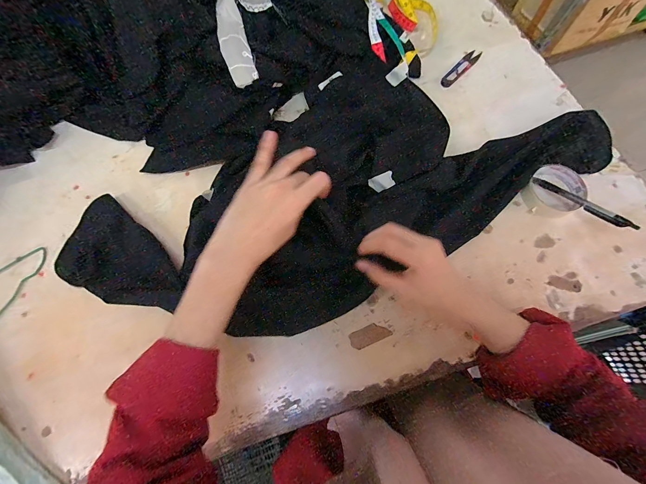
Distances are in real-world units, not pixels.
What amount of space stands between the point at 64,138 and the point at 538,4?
5.870 ft

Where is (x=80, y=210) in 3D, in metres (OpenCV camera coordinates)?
(-0.393, -0.051, 0.453)

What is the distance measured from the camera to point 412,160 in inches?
17.56

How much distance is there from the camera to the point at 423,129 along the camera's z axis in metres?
0.460

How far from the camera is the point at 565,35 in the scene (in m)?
1.273

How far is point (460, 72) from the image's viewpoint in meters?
0.528

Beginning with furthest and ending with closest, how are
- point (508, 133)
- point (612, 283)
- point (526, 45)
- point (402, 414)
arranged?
point (526, 45) > point (508, 133) > point (612, 283) > point (402, 414)

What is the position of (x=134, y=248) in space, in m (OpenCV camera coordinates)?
(-0.280, 0.010, 0.416)

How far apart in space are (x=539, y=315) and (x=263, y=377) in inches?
13.95

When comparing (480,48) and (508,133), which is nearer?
(508,133)

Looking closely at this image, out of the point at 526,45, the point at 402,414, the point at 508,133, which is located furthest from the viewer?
the point at 526,45

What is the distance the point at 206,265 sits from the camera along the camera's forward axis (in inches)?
10.00

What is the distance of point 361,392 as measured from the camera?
1.189 feet

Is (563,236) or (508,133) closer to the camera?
(563,236)

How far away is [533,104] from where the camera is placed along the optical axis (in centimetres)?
50.3

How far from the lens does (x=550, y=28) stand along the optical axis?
1239 millimetres

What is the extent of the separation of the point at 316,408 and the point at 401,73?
1.775 ft

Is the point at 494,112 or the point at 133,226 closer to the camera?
the point at 133,226

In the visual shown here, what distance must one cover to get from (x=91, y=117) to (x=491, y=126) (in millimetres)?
713

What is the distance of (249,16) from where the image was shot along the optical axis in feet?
1.492

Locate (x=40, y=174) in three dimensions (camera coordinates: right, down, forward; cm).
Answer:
(-48.5, -11.6, 48.0)

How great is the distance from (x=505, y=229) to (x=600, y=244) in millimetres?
136

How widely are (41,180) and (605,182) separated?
930 mm
